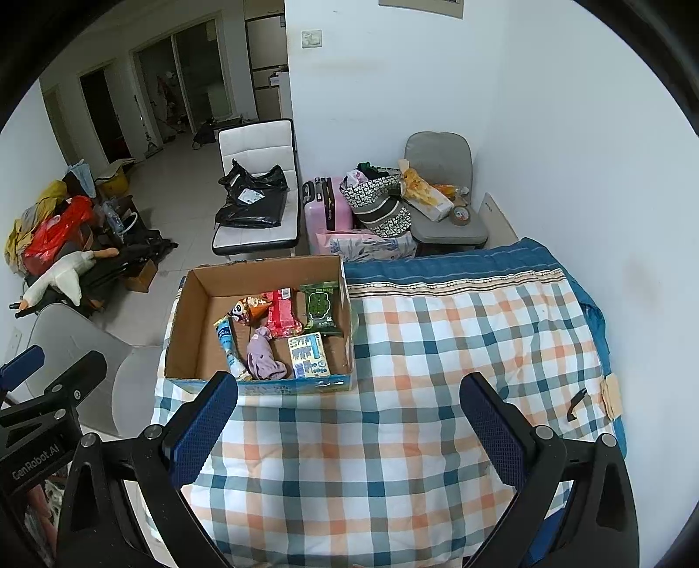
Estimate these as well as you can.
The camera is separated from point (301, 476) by 0.37 m.
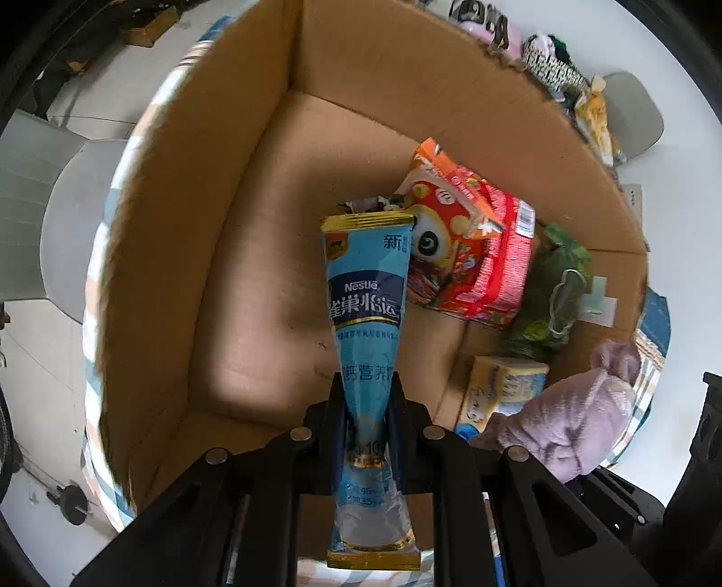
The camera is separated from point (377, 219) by 0.11 m.
